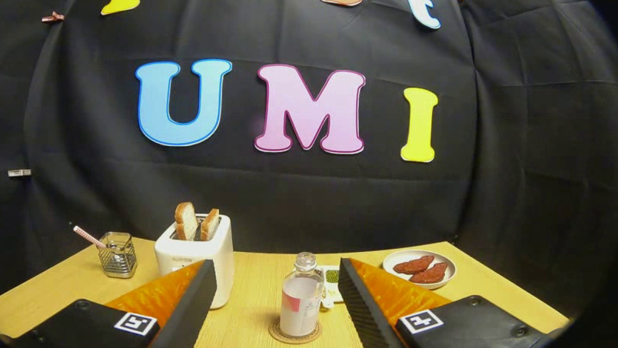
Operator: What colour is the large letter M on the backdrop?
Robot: Pink
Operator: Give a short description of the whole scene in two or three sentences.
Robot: Two dark gripper fingers with orange inner parts reach in from the bottom over a light wooden tabletop. On it are a toaster holding slices of bread, a bottle on a round coaster, a mesh holder with a pen-like item, and a plate with two reddish-brown pieces of food. Behind them hangs a dark cloth decorated with large colourful letters.
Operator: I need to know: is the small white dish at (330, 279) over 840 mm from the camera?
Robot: No
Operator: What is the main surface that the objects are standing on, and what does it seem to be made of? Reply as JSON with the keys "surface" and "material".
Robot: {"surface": "table", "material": "light wood"}
